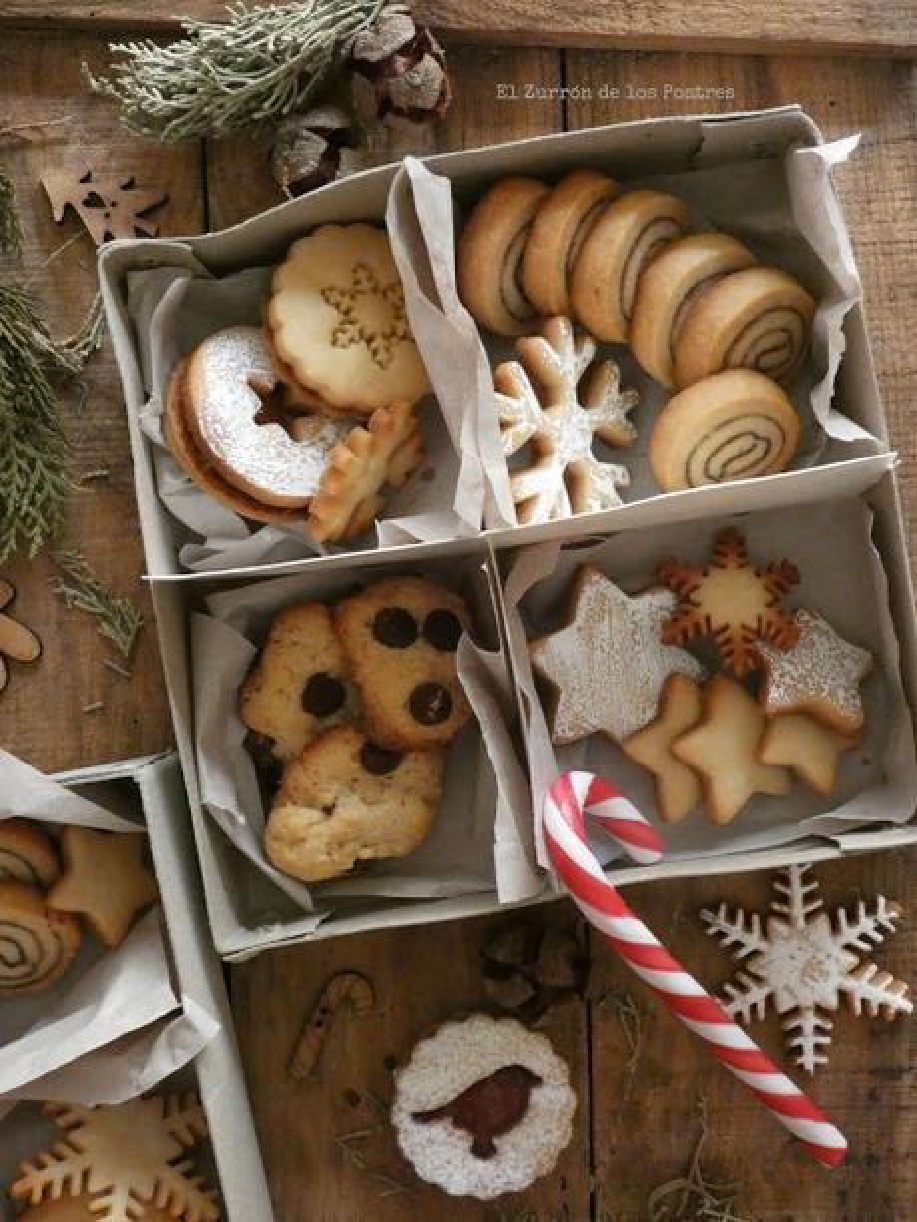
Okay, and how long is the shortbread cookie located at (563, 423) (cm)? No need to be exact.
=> approx. 6 centimetres
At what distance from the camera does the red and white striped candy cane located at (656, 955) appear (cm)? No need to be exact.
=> approx. 62 centimetres
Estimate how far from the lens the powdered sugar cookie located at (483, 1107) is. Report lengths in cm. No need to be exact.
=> approx. 68 centimetres
